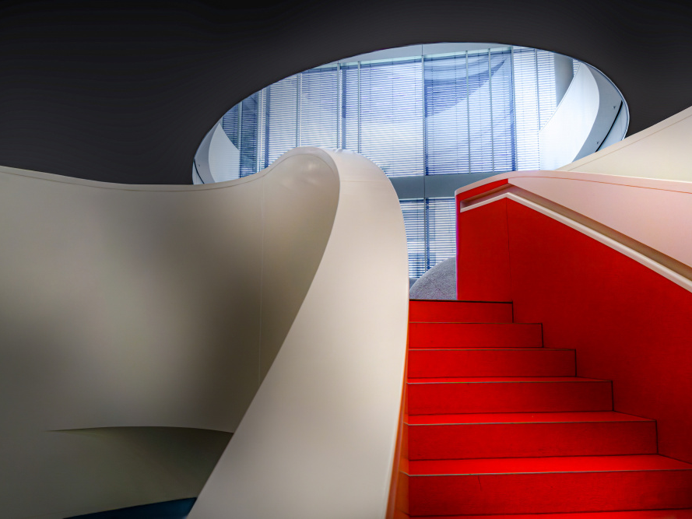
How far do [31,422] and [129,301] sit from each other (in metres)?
1.07

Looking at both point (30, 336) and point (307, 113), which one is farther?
point (307, 113)

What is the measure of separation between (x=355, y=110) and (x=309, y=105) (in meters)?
1.02

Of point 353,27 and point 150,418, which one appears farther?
point 353,27

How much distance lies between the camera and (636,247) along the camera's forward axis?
7.77 feet

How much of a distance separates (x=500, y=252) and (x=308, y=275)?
157cm

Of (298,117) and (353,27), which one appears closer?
(353,27)

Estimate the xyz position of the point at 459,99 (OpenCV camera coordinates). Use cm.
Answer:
(231, -327, 955)

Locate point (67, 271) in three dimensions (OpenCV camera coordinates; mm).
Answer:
(-2064, 86, 3441)

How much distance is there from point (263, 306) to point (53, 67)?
11.5ft

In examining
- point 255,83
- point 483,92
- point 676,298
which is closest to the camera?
point 676,298

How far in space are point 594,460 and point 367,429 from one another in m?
1.51

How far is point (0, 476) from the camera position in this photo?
3.30 m

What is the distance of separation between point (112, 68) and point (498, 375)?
464 centimetres

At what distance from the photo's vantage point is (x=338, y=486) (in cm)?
77

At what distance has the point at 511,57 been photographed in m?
9.36

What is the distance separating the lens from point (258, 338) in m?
3.50

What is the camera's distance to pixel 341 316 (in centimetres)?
111

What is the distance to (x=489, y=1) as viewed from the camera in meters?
4.09

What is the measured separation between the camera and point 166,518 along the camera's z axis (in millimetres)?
4485

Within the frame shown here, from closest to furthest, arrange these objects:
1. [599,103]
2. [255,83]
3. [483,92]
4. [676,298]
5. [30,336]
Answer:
[676,298] → [30,336] → [255,83] → [599,103] → [483,92]

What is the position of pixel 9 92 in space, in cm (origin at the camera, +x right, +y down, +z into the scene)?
(-340, -168, 469)

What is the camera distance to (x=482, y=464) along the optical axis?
1845 mm
